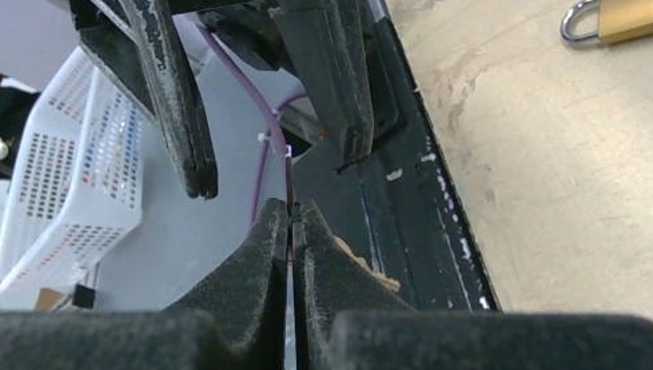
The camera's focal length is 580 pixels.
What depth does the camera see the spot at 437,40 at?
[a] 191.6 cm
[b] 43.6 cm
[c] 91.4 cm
[b]
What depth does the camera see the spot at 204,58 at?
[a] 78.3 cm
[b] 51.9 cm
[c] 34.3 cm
[a]
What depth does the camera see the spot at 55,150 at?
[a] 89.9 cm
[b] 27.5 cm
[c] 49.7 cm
[a]
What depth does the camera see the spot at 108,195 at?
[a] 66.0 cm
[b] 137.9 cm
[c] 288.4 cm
[a]
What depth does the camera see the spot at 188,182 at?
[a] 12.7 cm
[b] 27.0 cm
[a]
